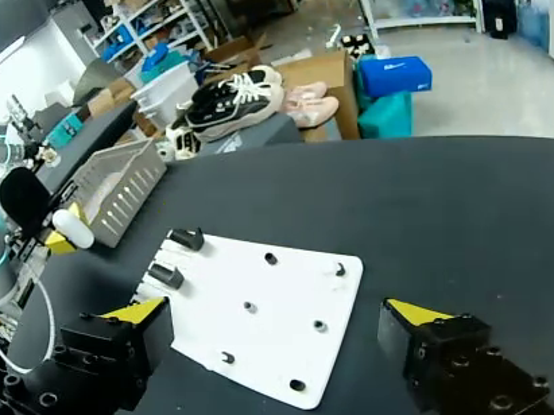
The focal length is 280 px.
What is the direct line distance between the board at (272, 291) and the surface at (120, 271), in inches? 11.9 inches
Let me know the depth of the board at (272, 291). I need it in inches. 11.6 inches
Okay, how far behind the surface at (472, 105) does the surface at (250, 30) sit, in inches? 91.0 inches
For this image, determine the depth of the surface at (372, 37). I need it in inches. 98.1 inches
How distant is the surface at (104, 151) from the surface at (104, 147), in inches? 28.9 inches
What is the Euclidean distance between the surface at (426, 89) and the surface at (472, 105), in inches? 21.9 inches
